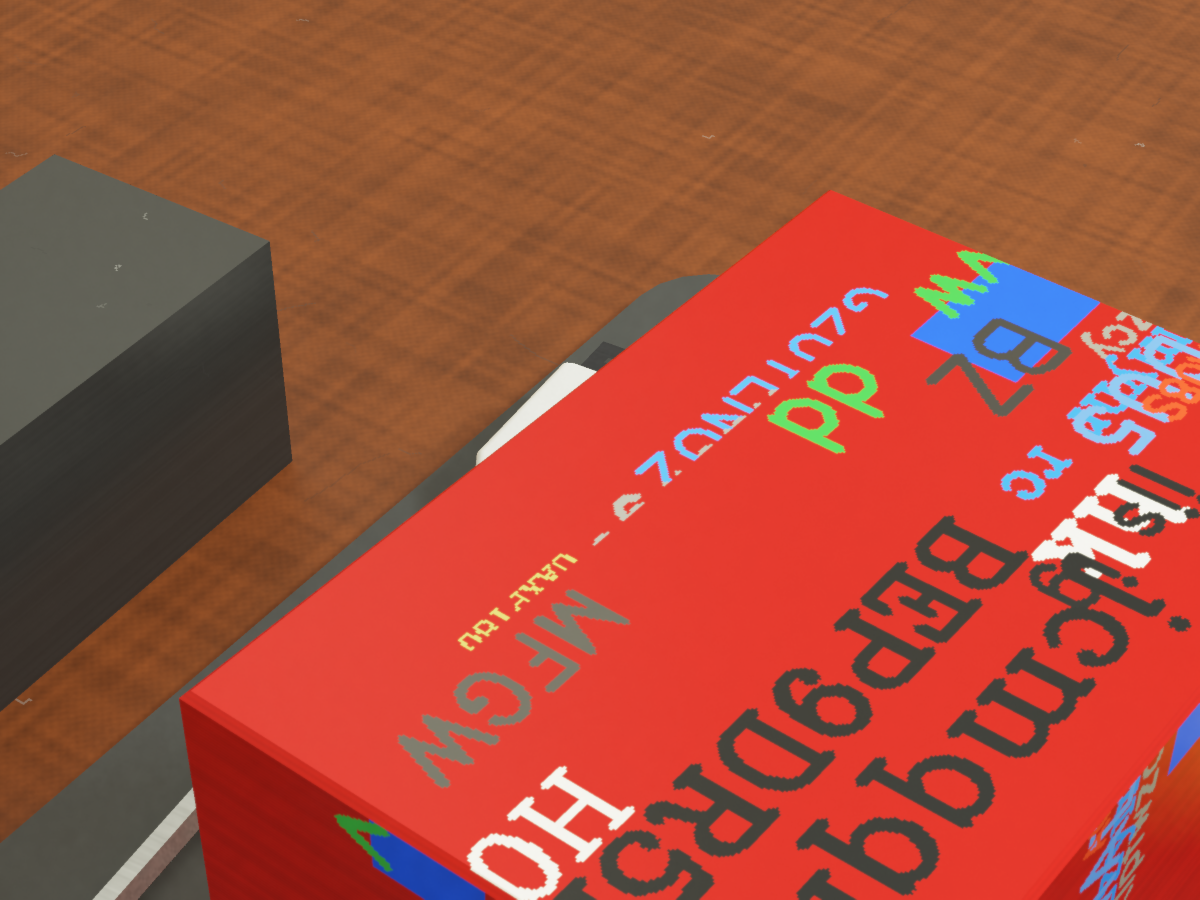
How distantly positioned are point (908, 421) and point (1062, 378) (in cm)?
1.8

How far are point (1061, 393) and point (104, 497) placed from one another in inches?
5.82

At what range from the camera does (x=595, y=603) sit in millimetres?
219

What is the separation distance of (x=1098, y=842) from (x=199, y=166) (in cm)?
27.4

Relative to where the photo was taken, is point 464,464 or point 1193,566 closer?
point 1193,566

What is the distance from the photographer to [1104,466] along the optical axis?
234 millimetres

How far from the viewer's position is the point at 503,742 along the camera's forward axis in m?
0.206

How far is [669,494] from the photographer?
23.1cm

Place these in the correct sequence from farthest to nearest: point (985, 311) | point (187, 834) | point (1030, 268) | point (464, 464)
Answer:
point (1030, 268) > point (464, 464) > point (187, 834) > point (985, 311)

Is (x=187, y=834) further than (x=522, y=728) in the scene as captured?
Yes

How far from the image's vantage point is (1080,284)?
1.342ft

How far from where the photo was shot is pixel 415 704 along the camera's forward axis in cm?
20.9

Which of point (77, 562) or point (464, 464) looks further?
point (464, 464)

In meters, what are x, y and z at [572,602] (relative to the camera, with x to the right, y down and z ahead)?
(-0.003, 0.014, 0.219)

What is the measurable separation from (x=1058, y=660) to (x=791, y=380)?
45mm

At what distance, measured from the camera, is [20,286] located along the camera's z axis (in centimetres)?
33.7

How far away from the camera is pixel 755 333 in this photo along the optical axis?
0.250 meters

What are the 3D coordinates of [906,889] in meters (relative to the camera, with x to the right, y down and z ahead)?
(0.025, 0.035, 0.194)

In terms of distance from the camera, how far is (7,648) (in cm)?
32.8

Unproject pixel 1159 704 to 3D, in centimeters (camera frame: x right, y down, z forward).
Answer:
(4.9, 2.2, 21.0)

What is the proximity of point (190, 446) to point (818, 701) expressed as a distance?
16.0 cm

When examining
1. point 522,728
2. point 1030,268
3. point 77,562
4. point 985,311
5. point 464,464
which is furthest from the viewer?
point 1030,268
